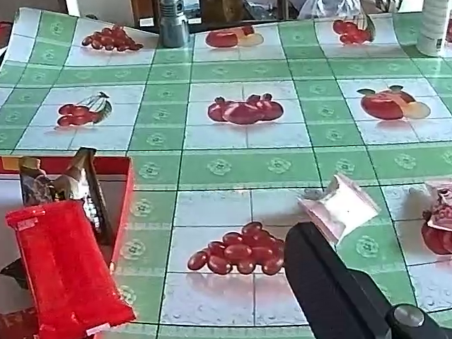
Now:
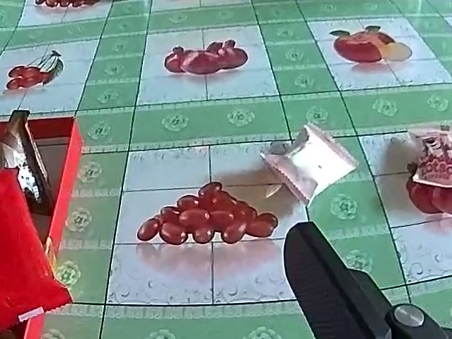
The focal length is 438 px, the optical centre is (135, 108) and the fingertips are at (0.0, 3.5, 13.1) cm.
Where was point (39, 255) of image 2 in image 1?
[107, 277]
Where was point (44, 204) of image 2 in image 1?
[103, 234]
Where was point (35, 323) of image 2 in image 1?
[99, 337]
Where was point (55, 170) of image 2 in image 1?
[112, 204]
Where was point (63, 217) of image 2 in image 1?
[120, 246]
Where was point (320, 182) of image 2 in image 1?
[348, 225]
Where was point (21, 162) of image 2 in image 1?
[85, 194]
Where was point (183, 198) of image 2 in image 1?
[228, 234]
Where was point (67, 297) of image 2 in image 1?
[130, 316]
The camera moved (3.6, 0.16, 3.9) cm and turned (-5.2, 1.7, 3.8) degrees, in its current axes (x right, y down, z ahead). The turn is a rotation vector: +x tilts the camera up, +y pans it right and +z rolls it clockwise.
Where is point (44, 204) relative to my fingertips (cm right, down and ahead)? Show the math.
Match in image 1: (103, 234)
Lens distortion: small
With the camera's turn undone = (103, 234) rotated by (5.2, -1.7, -3.8) degrees = (98, 194)
Parallax in x = 98 − 44 = 54 px
Pixels from centre = 98 − 135 = -37 px
Depth = (focal length × move right − pixels from centre × move ahead) / parallax = (438 × 3.6 − (-37) × 3.9) / 54 = (1576.8 − (-144.3)) / 54 = 1721.1 / 54 = 31.9 cm
Right of the camera ≈ -6.9 cm
Down from the camera ≈ 7.3 cm
Offset = (right, down, depth) − fingertips = (-6.9, 7.3, 31.9) − (0.0, 3.5, 13.1) = (-6.9, 3.8, 18.8) cm
Is that point where the fingertips would close? no
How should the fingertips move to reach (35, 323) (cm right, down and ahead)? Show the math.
Match in image 1: (99, 337)
Lens distortion: too large to triangulate
Depth by eye ≈ 23.1 cm
Right of the camera ≈ -5.9 cm
Down from the camera ≈ 12.7 cm
Offset = (right, down, depth) − fingertips = (-5.9, 12.7, 23.1) − (0.0, 3.5, 13.1) = (-5.9, 9.2, 10.0) cm
Is that point where the fingertips would close? no
